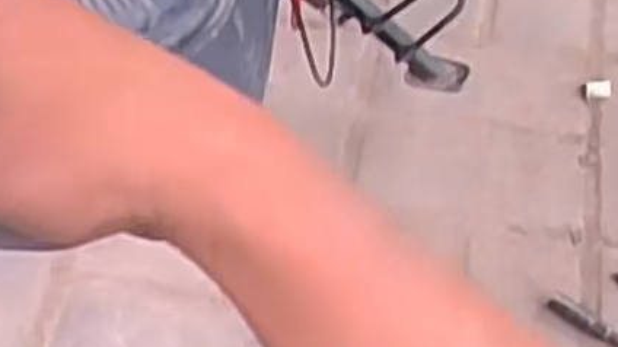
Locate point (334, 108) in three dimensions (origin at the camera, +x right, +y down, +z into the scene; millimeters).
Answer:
(22, -56, 957)

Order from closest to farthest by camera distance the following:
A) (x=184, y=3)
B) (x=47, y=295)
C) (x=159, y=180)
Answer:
(x=159, y=180)
(x=184, y=3)
(x=47, y=295)

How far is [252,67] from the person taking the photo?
25.21 inches

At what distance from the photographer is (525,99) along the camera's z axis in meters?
0.962

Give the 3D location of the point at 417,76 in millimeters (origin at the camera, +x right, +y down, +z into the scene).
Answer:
(87, -77, 885)

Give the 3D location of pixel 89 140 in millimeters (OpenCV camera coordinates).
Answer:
(-53, -8, 271)

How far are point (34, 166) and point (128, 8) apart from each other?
0.320 meters

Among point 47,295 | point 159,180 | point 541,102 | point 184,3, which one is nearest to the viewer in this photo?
point 159,180

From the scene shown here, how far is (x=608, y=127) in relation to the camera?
3.081 feet

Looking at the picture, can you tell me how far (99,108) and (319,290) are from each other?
0.069 meters

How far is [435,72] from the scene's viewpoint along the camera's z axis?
88.0 cm

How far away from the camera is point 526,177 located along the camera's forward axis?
3.002 feet

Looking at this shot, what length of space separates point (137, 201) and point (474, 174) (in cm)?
66.9

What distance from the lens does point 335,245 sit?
26.8cm

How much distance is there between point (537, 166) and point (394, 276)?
0.677m

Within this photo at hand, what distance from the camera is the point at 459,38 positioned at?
1.014 m

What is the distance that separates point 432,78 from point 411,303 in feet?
2.085

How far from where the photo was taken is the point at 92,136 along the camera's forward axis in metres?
0.270

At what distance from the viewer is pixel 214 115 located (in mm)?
277

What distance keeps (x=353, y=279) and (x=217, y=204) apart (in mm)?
37

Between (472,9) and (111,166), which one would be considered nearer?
(111,166)

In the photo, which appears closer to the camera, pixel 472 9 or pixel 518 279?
pixel 518 279
